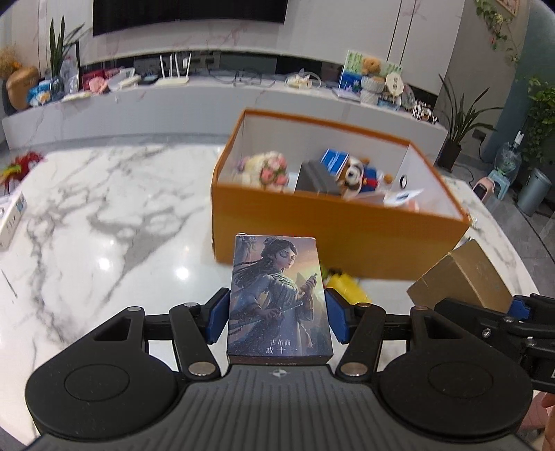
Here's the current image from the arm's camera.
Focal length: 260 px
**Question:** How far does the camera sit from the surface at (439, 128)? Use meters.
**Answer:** About 1.379 meters.

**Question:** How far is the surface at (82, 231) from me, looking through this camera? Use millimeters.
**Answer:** Approximately 300 millimeters.

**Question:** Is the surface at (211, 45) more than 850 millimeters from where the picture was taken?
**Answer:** yes

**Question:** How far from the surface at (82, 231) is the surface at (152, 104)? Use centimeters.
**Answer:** I get 125.1 centimeters.

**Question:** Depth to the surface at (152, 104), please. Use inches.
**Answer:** The surface at (152, 104) sits about 48.1 inches away.

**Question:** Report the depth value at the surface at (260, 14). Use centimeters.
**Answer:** Depth: 103.0 centimeters.

